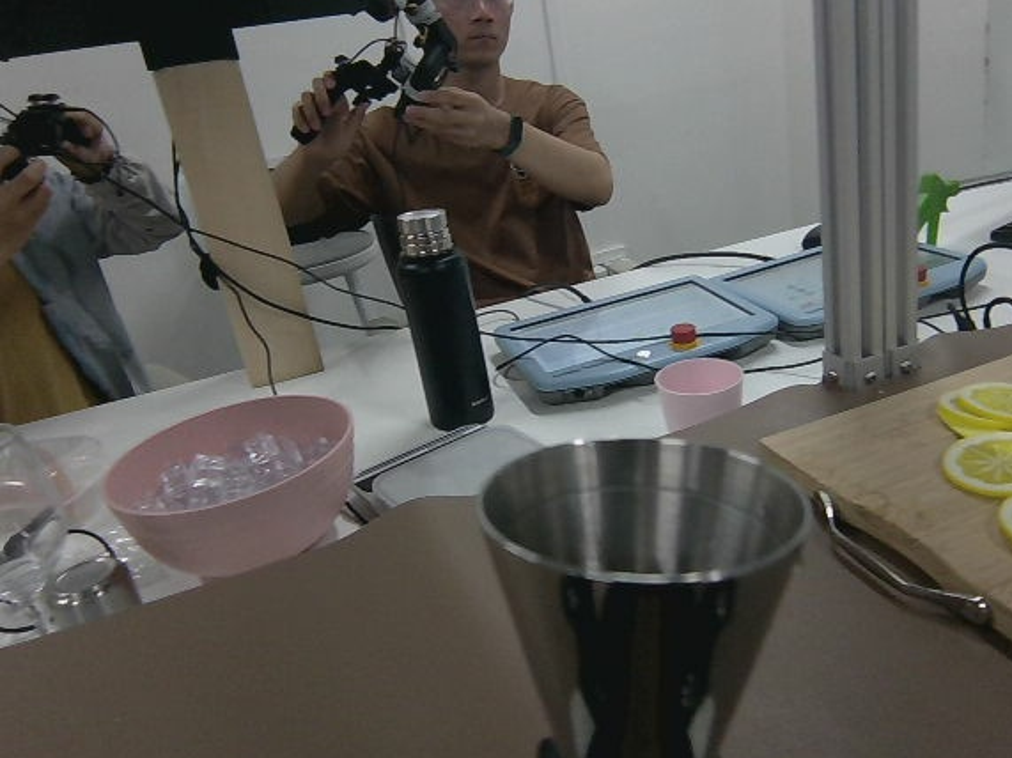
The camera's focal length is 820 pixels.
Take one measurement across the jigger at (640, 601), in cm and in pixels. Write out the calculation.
Real span ≈ 5.2 cm
Opposite edges: (507, 601), (777, 601)
Apparent span = 777 − 507 = 270 px
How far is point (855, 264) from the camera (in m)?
0.563
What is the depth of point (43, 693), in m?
0.409
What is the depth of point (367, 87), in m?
1.220
